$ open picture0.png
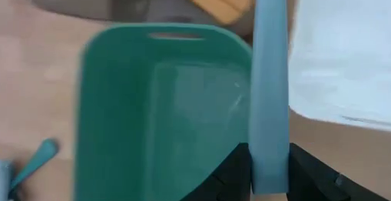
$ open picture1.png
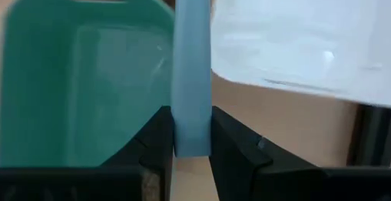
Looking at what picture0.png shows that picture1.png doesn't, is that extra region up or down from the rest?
up
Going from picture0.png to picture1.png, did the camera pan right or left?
right
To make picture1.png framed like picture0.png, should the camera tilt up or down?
up
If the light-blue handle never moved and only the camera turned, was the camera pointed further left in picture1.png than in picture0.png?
no
